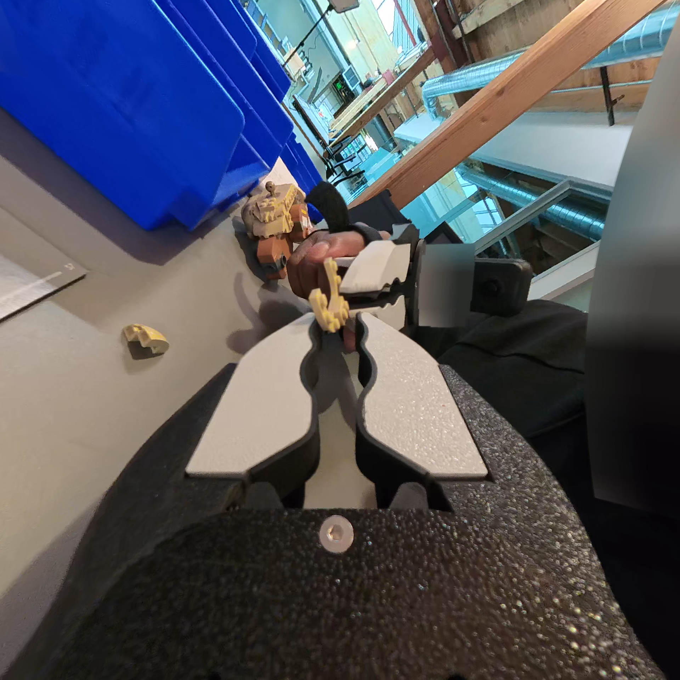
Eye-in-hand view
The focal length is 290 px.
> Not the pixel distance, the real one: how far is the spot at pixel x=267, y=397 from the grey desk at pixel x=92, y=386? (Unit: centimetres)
9.4
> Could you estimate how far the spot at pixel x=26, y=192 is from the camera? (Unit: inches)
5.6
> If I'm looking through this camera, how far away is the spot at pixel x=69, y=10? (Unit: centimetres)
12.7
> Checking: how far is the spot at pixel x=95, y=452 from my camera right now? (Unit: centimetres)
11.1
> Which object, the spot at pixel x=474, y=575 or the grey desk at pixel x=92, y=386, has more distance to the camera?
grey desk at pixel x=92, y=386
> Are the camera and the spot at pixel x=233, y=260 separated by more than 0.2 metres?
yep
